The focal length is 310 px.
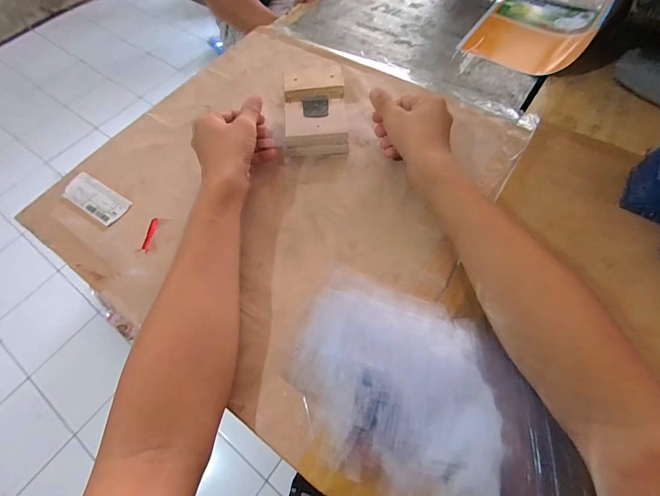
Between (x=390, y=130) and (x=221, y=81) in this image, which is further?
(x=221, y=81)

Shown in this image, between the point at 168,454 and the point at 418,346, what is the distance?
21.7 cm

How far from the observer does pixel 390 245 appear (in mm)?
350

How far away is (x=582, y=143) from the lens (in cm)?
40.8

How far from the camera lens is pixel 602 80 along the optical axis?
0.457 metres

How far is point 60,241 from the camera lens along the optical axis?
37.7cm

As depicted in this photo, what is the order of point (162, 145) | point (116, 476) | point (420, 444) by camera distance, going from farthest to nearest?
1. point (162, 145)
2. point (420, 444)
3. point (116, 476)

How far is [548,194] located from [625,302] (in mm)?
136

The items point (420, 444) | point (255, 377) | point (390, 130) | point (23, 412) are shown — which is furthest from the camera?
point (23, 412)

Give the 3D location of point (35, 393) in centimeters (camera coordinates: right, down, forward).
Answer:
(-119.0, 58.6, 127.1)

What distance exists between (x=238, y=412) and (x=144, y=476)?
82mm

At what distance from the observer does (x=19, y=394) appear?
128.1 cm

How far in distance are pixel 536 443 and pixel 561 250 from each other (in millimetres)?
194

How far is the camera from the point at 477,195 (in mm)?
284

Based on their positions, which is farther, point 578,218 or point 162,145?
point 162,145

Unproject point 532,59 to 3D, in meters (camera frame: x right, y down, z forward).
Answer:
(0.422, -0.393, 0.656)

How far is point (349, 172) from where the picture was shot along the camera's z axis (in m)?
0.398

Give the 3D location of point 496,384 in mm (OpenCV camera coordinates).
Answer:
(145, 119, 274)

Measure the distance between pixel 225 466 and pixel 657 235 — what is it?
1.291 meters

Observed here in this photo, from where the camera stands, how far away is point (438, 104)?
1.137 feet

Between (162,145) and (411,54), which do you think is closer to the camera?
(162,145)

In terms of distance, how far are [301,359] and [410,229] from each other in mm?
182

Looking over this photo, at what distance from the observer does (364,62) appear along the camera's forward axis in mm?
508
